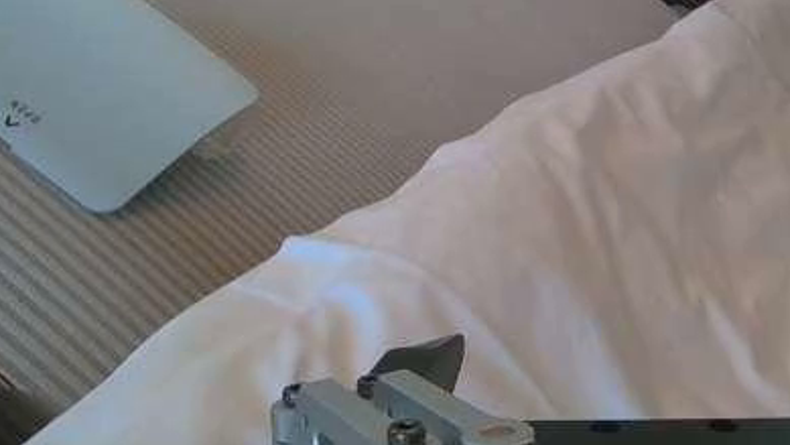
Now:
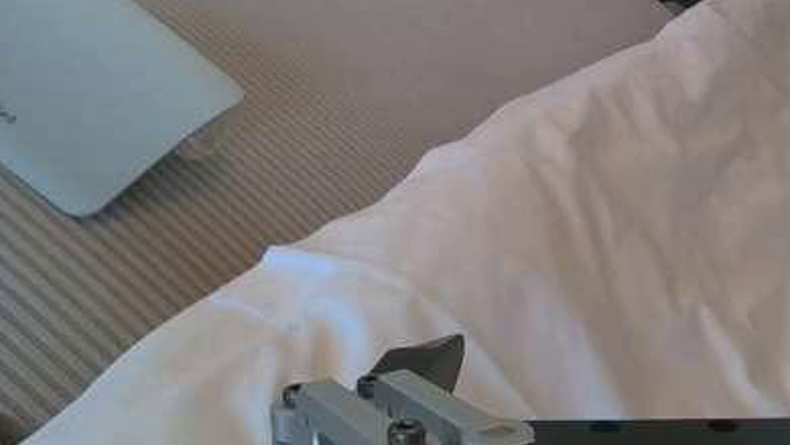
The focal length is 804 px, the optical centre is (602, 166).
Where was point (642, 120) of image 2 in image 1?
[649, 117]
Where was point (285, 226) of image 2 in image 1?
[300, 219]
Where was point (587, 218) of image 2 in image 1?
[595, 211]
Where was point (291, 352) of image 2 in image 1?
[310, 336]
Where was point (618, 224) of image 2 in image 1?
[625, 217]
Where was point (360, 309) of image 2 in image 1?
[376, 295]
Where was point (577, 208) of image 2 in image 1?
[585, 201]
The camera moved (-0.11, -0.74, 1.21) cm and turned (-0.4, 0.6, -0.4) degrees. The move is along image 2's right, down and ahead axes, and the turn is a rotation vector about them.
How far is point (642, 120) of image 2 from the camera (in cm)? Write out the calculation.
Same point in image 1: (649, 117)
Lens distortion: small
With the camera's turn undone = (649, 117) rotated by (0.4, -0.6, 0.4) degrees = (641, 112)
Parallax in y = 112 - 120 = -8 px, too small to triangulate
Depth by eye ~ 67.1 cm
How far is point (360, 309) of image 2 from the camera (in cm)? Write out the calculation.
Same point in image 1: (376, 295)
Lens distortion: small
With the camera's turn undone = (376, 295) rotated by (0.4, -0.6, 0.4) degrees = (366, 288)
Parallax in y = 288 - 309 = -21 px
Pixels from centre = 288 - 166 = 122 px
Depth = (focal length * move down - pixels from centre * move ahead) / parallax = (804 * (-0.74) - 122 * 1.21) / (-21) = (-594.96 - 147.62) / (-21) = -742.58 / (-21) = 35.4 cm
